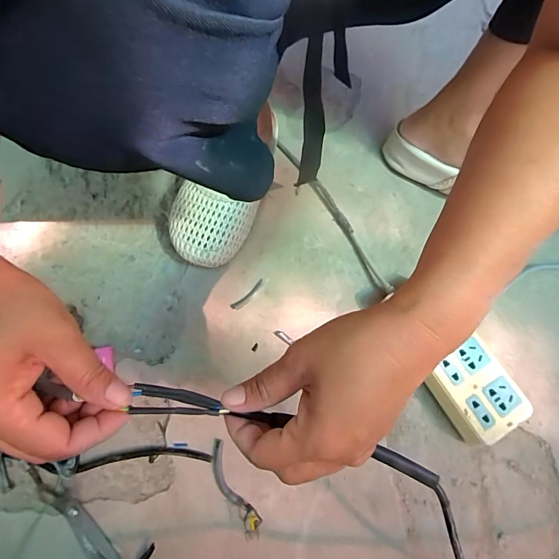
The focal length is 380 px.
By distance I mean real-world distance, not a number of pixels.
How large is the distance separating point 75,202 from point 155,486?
386 mm

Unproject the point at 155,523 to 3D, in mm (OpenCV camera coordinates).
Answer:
(-121, 240, 371)

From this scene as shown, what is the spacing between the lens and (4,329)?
0.193 meters

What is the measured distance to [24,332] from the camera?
0.198 m

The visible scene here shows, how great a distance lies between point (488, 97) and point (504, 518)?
0.456m

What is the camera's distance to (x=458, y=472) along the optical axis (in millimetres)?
410

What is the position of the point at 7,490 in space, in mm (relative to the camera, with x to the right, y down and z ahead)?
(-274, 212, 380)

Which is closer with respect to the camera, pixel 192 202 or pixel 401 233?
pixel 192 202

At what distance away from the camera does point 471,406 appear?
0.403 meters

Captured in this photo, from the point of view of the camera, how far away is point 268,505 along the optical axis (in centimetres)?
38.2

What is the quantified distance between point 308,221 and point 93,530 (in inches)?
16.56

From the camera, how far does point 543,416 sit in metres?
0.434

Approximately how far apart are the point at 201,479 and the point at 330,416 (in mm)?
252

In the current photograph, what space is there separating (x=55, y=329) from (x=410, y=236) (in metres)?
0.453

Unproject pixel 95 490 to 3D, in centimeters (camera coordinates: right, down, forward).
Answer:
(-18.7, 21.4, 38.2)

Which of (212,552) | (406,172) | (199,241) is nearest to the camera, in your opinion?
(212,552)

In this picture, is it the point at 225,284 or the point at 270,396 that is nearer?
the point at 270,396

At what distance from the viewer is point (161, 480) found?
0.389m

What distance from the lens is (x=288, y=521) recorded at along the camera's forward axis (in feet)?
1.237

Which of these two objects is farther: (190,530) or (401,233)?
(401,233)

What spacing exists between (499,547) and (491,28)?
54.0 cm

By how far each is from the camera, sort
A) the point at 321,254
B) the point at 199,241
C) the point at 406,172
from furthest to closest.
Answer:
the point at 406,172 → the point at 321,254 → the point at 199,241

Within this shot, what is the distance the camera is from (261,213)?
0.517m
